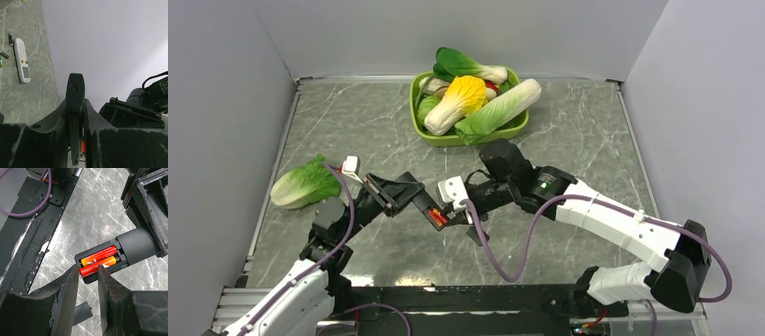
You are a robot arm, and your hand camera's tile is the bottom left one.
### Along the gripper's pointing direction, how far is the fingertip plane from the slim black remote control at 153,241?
Roughly 2.9 cm ahead of the tips.

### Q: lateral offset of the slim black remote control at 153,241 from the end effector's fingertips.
7.5 cm to the right to line up with the slim black remote control at 153,241.

